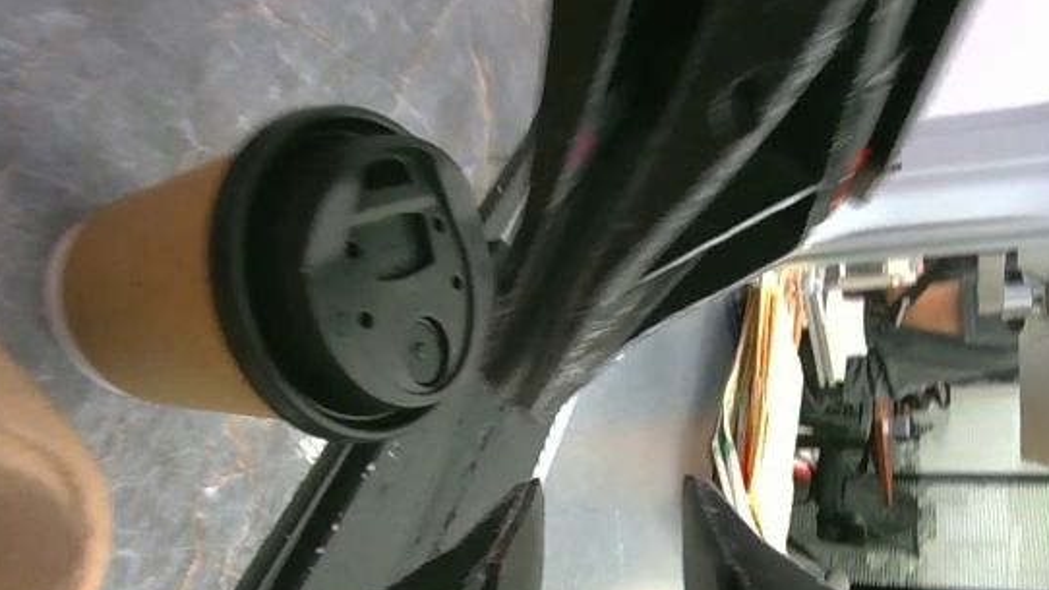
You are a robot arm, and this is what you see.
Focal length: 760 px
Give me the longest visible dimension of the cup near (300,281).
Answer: 11.8 cm
